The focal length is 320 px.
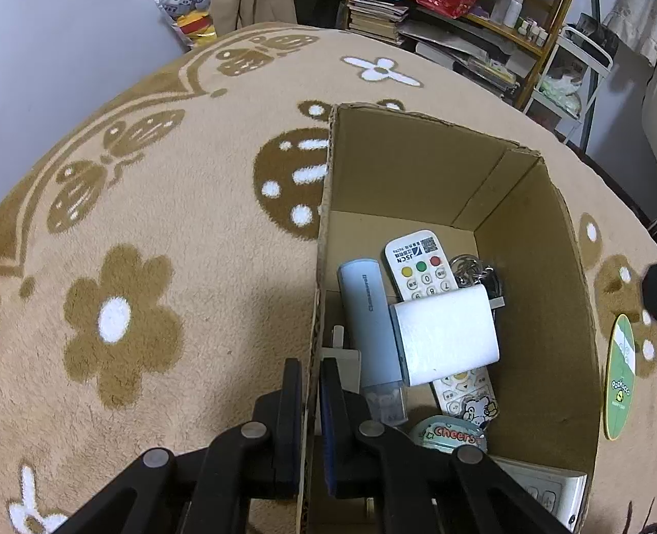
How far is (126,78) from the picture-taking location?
0.83 m

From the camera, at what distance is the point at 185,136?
0.28 metres

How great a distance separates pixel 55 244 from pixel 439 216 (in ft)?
1.16

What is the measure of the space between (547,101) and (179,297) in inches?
44.39

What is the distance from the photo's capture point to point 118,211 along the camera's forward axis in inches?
9.35

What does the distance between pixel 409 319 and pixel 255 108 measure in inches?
10.57

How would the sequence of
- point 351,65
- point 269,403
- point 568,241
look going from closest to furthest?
point 269,403 < point 568,241 < point 351,65

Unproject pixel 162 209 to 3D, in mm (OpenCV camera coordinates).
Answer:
(-140, -51, 240)

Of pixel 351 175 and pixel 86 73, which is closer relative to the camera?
pixel 351 175

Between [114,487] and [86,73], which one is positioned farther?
[86,73]

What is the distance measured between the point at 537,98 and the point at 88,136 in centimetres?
116.0

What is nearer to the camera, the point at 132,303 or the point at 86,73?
the point at 132,303

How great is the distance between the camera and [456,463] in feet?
0.20

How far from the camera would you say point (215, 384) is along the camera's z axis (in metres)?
0.18

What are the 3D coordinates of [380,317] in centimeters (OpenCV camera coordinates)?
(3.2, 3.0, 18.8)

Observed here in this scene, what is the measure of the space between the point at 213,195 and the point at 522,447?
300 mm

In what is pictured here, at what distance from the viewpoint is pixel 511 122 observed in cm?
36.7

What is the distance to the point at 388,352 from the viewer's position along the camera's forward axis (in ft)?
0.59

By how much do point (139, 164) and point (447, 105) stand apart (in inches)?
14.42

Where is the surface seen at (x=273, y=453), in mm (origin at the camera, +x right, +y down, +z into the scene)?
(-14, 48, 71)

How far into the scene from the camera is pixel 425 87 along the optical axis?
36.5 centimetres

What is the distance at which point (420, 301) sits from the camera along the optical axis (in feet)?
0.60

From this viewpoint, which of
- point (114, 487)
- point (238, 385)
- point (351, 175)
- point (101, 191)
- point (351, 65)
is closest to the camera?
point (114, 487)
